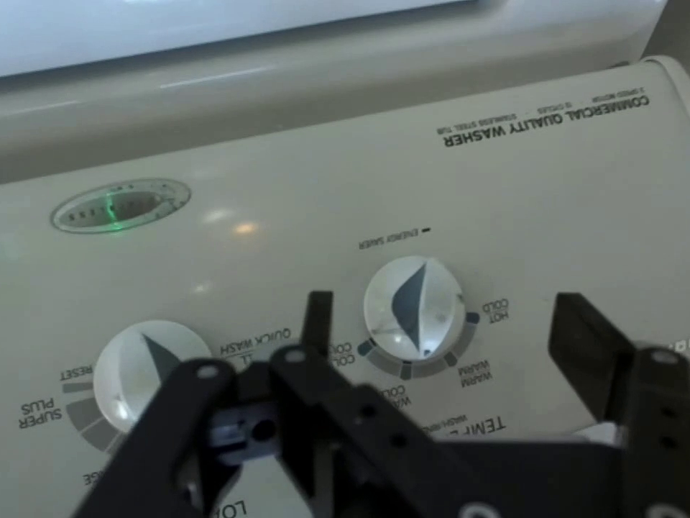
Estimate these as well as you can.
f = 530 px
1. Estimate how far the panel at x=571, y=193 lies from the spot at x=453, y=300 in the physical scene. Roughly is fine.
about 8cm
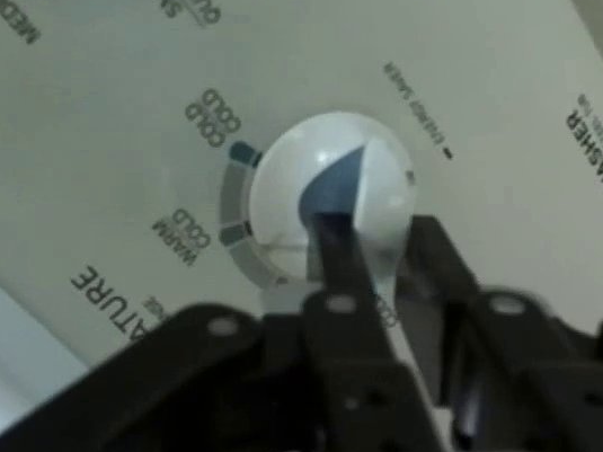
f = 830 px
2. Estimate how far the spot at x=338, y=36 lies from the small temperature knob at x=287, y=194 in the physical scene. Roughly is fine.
about 4cm
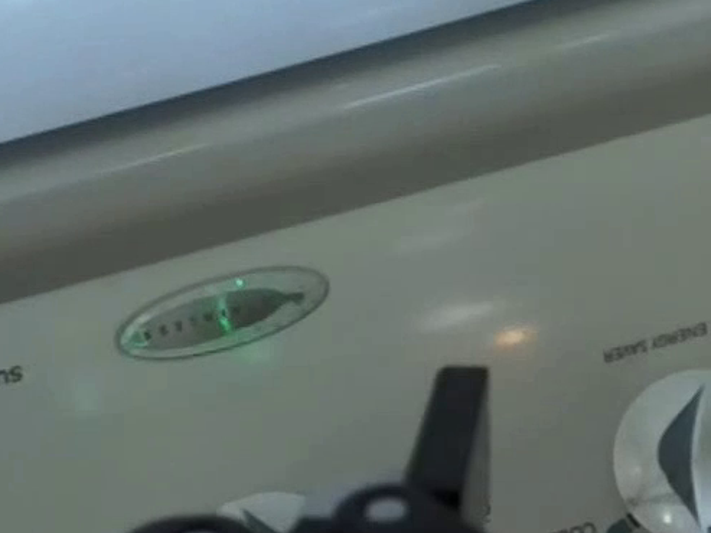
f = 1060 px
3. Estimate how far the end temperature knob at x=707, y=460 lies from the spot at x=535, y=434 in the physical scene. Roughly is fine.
about 4cm
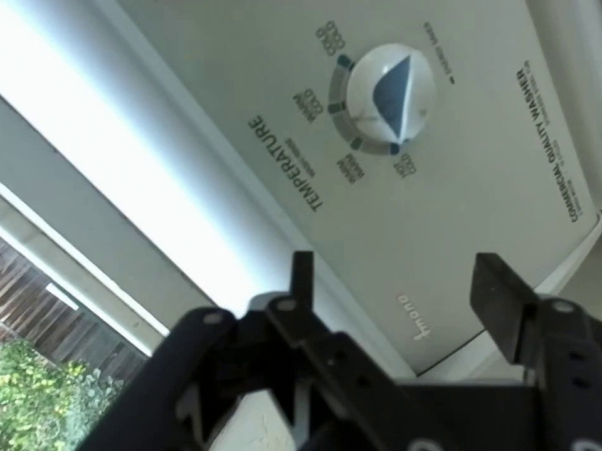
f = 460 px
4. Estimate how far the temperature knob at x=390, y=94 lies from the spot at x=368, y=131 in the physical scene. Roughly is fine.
about 2cm
